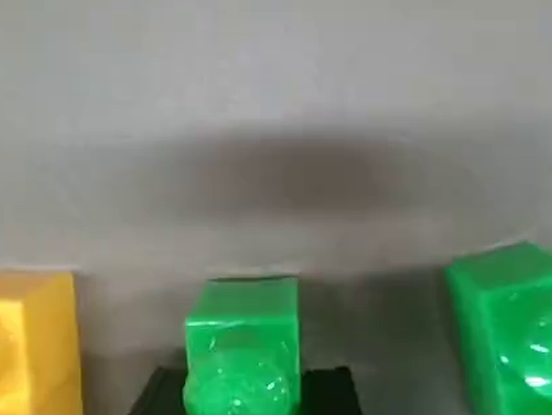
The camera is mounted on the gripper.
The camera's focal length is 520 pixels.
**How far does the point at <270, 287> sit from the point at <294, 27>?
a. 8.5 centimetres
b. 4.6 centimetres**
a. 8.5 centimetres

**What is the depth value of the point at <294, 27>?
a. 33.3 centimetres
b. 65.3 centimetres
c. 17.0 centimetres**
c. 17.0 centimetres

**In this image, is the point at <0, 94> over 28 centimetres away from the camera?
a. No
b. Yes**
a. No

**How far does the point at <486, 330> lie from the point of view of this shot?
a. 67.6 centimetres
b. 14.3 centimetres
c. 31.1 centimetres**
b. 14.3 centimetres

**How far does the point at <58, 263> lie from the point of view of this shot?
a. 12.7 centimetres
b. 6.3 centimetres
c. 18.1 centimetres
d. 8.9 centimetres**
c. 18.1 centimetres

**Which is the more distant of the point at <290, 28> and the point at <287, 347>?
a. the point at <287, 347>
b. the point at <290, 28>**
b. the point at <290, 28>

